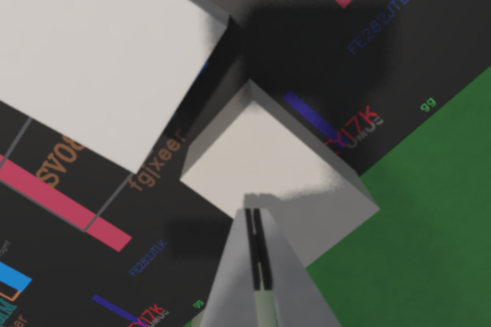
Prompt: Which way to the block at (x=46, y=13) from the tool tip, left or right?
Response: left

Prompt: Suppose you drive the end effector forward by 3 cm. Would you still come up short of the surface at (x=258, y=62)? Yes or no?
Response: Yes

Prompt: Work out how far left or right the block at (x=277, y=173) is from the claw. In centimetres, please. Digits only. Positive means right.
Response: +1.1

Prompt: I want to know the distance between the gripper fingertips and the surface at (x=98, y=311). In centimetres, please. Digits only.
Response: 15.1

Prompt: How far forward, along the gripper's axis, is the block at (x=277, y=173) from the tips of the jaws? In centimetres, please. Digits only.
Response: 1.7

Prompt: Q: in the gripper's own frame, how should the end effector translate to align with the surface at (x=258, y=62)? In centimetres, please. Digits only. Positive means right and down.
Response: (+0.6, -4.2)

